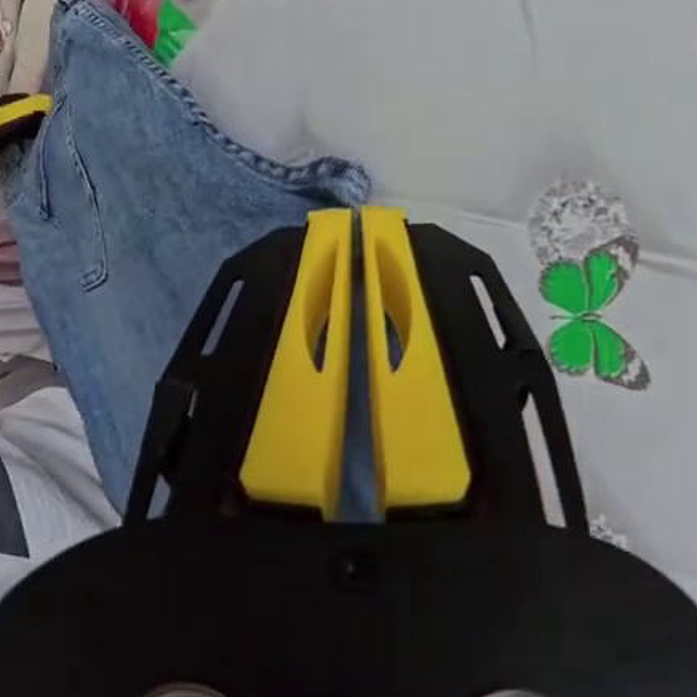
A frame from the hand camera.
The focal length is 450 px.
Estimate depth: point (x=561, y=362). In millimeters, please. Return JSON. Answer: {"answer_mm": 168}
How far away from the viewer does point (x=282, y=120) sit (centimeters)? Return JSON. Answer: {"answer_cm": 22.2}
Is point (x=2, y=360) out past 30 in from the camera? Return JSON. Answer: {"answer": true}
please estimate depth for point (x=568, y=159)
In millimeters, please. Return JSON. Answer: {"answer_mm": 144}
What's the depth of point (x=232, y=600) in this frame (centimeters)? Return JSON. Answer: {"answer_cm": 5.1}
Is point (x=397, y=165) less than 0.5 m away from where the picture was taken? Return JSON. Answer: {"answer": true}
